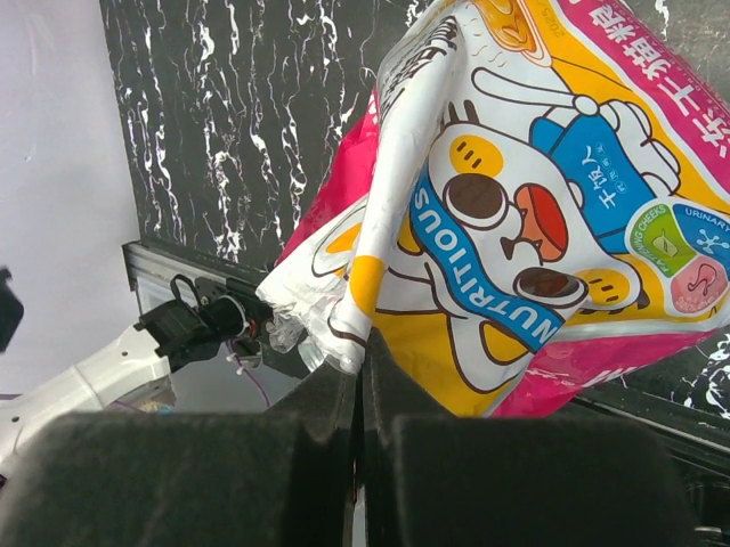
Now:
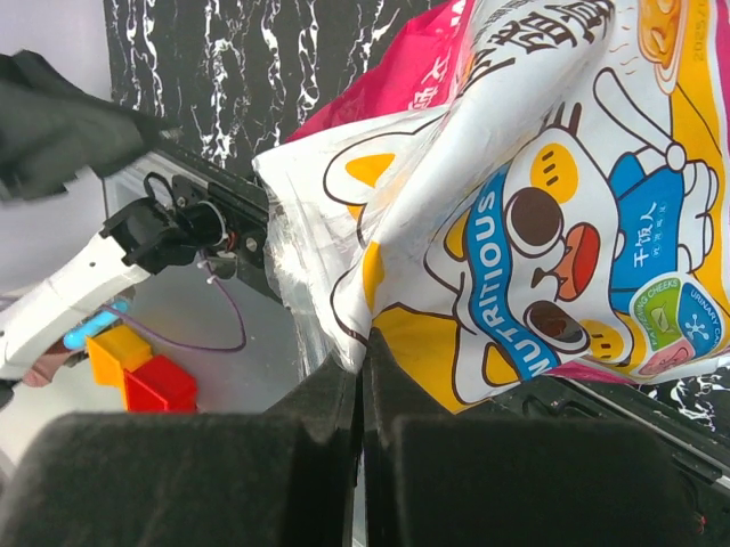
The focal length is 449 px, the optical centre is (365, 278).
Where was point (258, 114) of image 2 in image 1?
[258, 208]
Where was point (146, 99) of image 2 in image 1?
[165, 216]
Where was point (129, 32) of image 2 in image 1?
[146, 163]
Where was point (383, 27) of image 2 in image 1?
[348, 111]
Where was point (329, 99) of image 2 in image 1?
[315, 181]
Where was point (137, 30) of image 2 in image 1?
[152, 160]
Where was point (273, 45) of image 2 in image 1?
[261, 146]
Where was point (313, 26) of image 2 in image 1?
[291, 124]
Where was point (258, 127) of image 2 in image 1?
[260, 218]
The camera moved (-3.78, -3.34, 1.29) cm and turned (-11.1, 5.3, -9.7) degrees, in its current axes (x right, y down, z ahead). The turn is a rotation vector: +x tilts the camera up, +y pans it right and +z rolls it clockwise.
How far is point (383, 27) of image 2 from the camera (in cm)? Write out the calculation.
Same point in image 1: (348, 111)
Lens distortion: small
Without the rotation = (348, 111) rotated by (11.1, -5.3, 9.7) degrees = (342, -2)
Disparity in x = 342 − 383 = -41 px
Pixels from centre = 342 − 365 = -23 px
Depth = (focal length × move right − pixels from centre × move ahead) ÷ disparity = (449 × (-3.78) − (-23) × 1.29) ÷ (-41) = (-1697.22 − (-29.67)) ÷ (-41) = -1667.55 ÷ (-41) = 40.7 cm
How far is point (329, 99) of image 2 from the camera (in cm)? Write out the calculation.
Same point in image 1: (315, 181)
Lens distortion: small
Without the rotation = (315, 181) rotated by (11.1, -5.3, 9.7) degrees = (294, 71)
Disparity in x = 294 − 329 = -35 px
Pixels from centre = 294 − 365 = -71 px
Depth = (focal length × move right − pixels from centre × move ahead) ÷ disparity = (449 × (-3.78) − (-71) × 1.29) ÷ (-35) = (-1697.22 − (-91.59)) ÷ (-35) = -1605.63 ÷ (-35) = 45.9 cm
